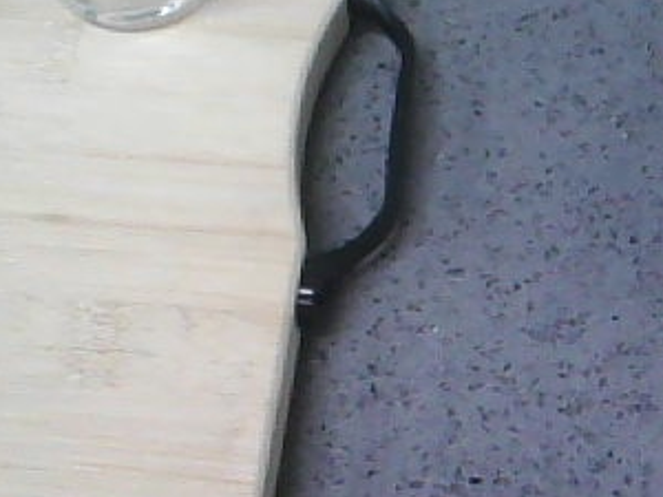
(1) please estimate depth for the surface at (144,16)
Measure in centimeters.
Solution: 30.4 cm.
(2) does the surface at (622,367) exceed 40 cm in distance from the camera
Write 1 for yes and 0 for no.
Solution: 0
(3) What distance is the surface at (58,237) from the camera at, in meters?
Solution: Roughly 0.270 m from the viewpoint.
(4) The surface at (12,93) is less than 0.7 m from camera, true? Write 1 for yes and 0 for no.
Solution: 1
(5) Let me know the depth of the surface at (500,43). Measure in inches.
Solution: Depth: 12.4 in.
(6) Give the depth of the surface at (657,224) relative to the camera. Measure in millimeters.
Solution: The surface at (657,224) sits about 279 mm away.
